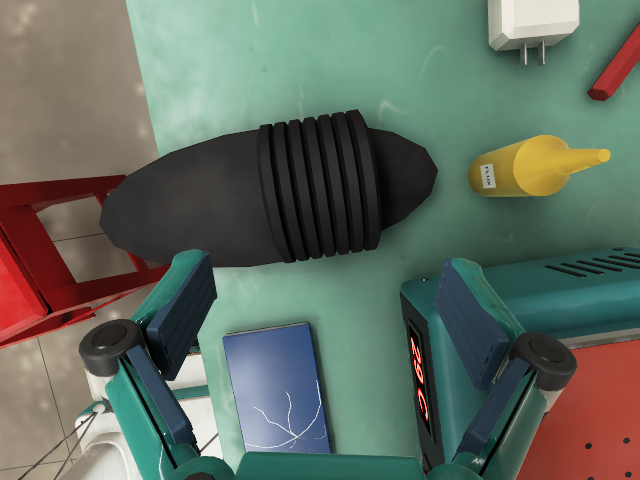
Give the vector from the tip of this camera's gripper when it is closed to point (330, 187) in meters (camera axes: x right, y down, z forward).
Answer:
(0.004, -0.047, 0.053)

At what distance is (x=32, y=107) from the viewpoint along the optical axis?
3.315 ft

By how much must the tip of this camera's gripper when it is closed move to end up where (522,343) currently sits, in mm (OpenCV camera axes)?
(55, 14, -46)

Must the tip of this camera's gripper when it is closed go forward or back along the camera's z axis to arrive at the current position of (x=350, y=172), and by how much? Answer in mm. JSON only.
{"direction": "forward", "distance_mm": 51}

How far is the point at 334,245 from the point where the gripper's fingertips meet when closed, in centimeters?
7.6

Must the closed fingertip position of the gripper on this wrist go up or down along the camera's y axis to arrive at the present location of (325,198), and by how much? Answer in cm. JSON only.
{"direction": "up", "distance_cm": 4.1}

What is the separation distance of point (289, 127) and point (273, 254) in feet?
0.299

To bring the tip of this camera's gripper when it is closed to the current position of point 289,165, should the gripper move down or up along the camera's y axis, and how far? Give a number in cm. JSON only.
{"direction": "up", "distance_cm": 6.1}

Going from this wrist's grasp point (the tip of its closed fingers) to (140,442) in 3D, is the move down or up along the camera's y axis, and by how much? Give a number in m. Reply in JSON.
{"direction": "down", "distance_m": 0.030}

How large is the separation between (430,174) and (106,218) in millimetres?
241

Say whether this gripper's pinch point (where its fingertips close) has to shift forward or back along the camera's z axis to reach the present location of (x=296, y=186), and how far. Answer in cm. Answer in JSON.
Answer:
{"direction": "forward", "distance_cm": 5.3}

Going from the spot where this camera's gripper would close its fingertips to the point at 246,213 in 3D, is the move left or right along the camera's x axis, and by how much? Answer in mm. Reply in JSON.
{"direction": "left", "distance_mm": 57}

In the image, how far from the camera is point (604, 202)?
24.7 centimetres

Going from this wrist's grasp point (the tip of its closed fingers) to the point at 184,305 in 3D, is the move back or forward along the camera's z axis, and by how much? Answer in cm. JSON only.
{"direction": "back", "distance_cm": 2.9}

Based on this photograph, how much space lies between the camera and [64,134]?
1020 millimetres

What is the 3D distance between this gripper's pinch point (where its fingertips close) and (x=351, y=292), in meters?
0.126

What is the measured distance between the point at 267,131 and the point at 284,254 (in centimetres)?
8.1

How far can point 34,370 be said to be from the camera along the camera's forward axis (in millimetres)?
1115

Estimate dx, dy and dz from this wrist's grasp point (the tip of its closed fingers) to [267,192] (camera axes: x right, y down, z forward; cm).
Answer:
(-3.4, -4.4, 5.2)

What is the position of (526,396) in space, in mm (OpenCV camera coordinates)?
(51, 39, 78)
